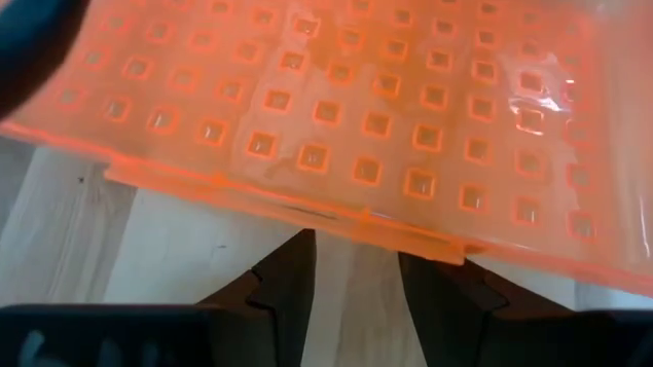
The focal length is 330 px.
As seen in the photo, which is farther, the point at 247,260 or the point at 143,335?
the point at 247,260

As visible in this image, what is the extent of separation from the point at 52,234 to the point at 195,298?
59mm

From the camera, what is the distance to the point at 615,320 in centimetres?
3.4

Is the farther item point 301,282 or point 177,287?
point 177,287

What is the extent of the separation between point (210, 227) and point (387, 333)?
7.7cm

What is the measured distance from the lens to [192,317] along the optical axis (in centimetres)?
3.5

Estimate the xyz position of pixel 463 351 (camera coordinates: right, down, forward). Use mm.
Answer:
(27, 33, 65)

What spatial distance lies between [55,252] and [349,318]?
11.1 centimetres

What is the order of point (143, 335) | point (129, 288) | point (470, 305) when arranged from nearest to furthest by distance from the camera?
point (143, 335) < point (470, 305) < point (129, 288)

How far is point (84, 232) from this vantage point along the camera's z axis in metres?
0.125

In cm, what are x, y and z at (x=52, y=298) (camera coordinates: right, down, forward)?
(-9.8, 4.1, 11.9)

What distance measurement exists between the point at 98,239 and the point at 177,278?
0.034 metres

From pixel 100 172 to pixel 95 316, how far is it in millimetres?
117

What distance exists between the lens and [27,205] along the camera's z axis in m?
0.126

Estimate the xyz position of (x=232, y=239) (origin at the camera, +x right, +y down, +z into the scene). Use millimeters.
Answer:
(-36, 21, 128)

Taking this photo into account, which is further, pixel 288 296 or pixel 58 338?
pixel 288 296

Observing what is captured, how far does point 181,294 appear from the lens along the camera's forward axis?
0.121 metres

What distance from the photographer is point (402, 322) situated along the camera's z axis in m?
0.121

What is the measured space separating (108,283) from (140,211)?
0.092ft

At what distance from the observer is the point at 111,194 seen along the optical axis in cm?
12.9

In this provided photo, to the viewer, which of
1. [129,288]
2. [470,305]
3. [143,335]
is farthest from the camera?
[129,288]

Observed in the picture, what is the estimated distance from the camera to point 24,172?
0.129 m

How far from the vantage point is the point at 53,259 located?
122mm
